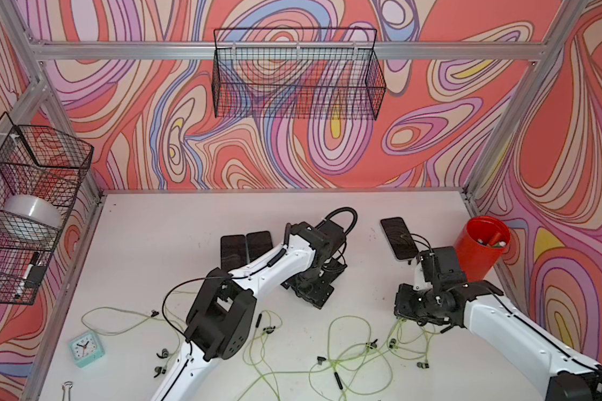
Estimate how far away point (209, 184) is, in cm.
124.7
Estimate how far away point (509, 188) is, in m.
1.082
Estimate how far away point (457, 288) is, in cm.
63.8
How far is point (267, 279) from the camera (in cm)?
65.1
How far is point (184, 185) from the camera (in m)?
1.243
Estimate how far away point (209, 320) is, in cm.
63.6
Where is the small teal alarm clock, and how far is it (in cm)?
(88, 347), 89.3 cm
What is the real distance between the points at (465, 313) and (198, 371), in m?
0.434
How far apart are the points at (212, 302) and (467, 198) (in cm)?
98.6
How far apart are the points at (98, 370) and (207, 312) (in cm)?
41.8
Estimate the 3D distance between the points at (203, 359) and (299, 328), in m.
0.359
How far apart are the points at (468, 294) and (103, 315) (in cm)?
80.5
